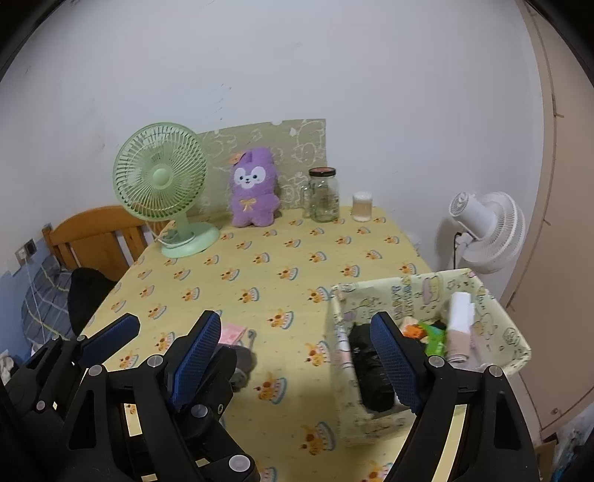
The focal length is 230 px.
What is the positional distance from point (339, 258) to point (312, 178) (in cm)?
23.6

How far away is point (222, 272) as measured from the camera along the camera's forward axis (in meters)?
0.453

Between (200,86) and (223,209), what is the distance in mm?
415

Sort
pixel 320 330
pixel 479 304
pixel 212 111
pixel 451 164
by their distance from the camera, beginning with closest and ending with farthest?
pixel 479 304, pixel 320 330, pixel 212 111, pixel 451 164

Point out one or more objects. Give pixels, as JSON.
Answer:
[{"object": "fabric basket", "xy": [512, 356]}]

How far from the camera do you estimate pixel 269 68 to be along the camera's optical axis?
485mm

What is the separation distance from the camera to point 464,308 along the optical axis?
207 millimetres

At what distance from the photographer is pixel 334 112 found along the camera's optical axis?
1.839 ft

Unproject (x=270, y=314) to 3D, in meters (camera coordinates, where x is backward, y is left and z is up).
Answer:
(-0.347, 0.039, -0.094)

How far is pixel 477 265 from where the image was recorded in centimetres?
55.7

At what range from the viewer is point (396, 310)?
0.255 meters

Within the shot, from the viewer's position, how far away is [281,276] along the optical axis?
42.6 cm

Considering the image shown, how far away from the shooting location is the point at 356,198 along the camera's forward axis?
1.927 ft

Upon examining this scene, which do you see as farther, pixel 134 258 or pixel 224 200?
pixel 134 258

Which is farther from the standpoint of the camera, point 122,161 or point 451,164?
point 451,164

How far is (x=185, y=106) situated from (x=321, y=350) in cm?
72.7

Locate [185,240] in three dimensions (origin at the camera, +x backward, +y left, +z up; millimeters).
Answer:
(-545, 285, 37)

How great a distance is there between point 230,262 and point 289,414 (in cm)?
34.6
